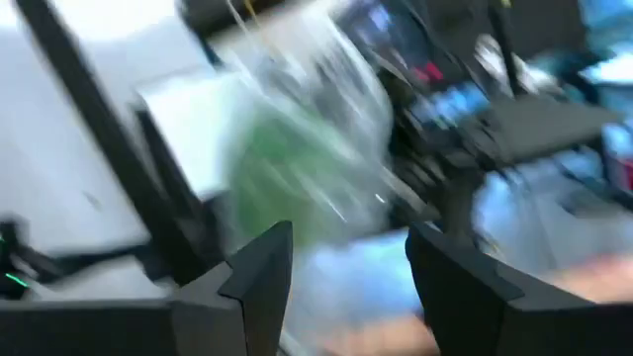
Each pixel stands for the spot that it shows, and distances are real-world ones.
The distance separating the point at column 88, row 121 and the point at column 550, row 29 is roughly 111.0 inches.
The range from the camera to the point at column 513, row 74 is 43.7 inches.
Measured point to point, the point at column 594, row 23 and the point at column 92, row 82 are 110.8 inches apart.
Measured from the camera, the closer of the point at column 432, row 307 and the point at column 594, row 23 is the point at column 432, row 307.
